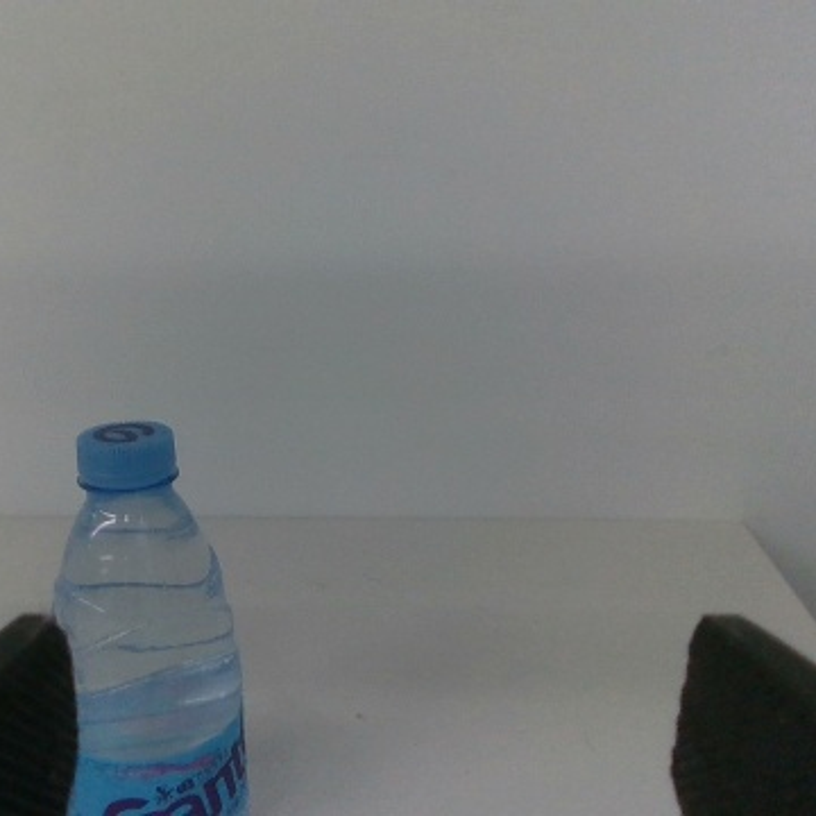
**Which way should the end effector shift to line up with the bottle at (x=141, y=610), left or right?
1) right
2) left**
2

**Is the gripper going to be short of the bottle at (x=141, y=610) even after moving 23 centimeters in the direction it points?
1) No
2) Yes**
1

